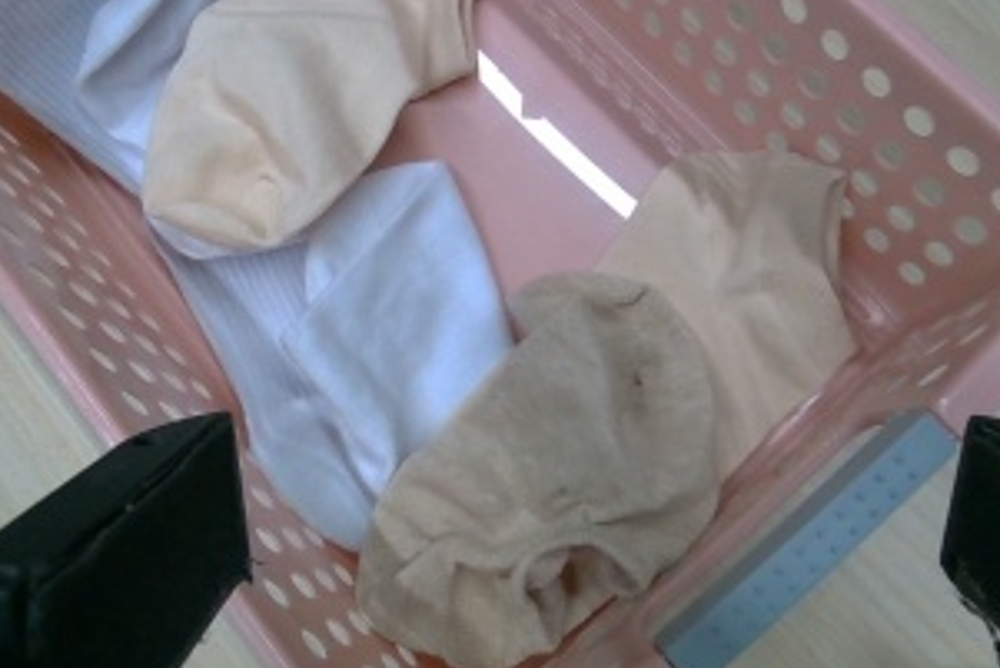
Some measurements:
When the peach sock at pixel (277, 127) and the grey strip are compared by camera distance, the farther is the peach sock.
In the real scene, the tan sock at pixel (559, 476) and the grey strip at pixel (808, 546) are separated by 7.0 cm, point to point.
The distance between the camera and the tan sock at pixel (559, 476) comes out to 19.9 cm.
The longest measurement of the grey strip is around 7.8 cm.
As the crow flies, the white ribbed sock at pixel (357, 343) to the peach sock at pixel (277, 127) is 7.5 cm.
